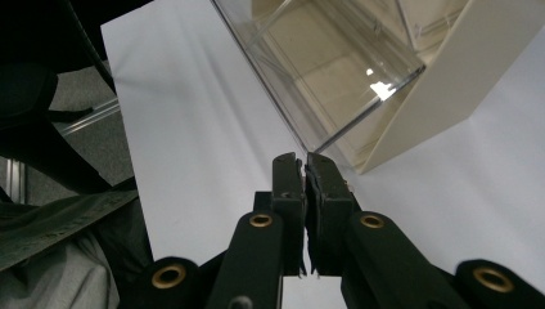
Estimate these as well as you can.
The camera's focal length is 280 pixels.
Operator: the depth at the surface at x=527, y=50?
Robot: about 29.5 centimetres
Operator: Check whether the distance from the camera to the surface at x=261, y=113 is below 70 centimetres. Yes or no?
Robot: yes
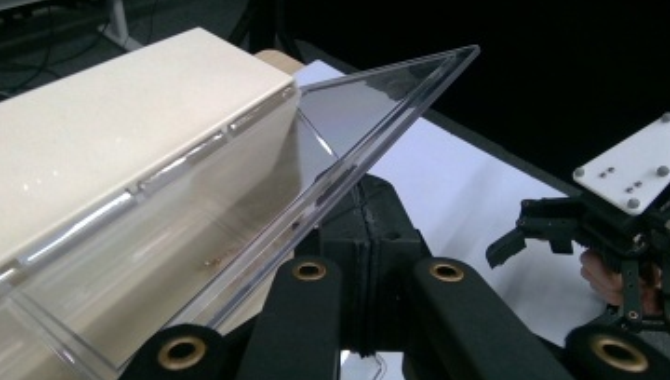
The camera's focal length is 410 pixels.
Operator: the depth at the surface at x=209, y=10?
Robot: about 222.9 centimetres
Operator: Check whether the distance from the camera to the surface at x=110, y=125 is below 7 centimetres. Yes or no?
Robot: no
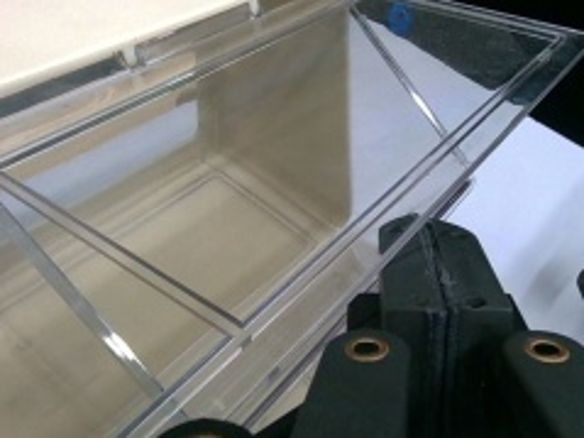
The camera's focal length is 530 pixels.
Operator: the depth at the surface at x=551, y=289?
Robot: about 42.1 centimetres
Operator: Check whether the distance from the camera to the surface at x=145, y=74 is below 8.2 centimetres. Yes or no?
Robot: no
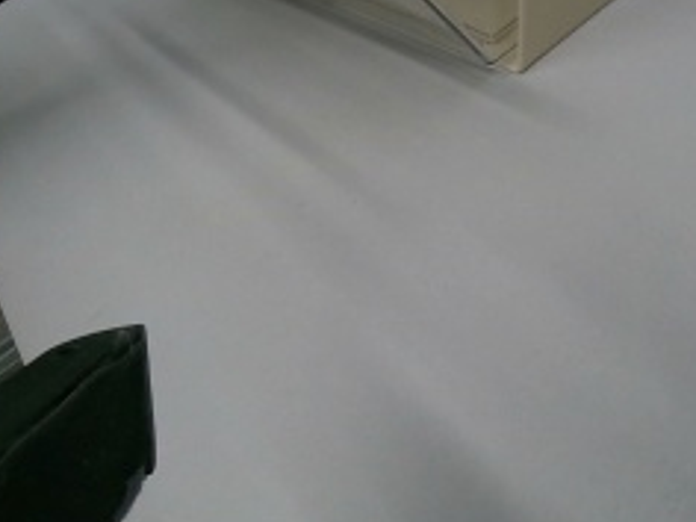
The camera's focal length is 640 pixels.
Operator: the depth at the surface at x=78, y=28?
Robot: about 44.5 centimetres
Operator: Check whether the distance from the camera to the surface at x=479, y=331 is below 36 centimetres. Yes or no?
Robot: yes
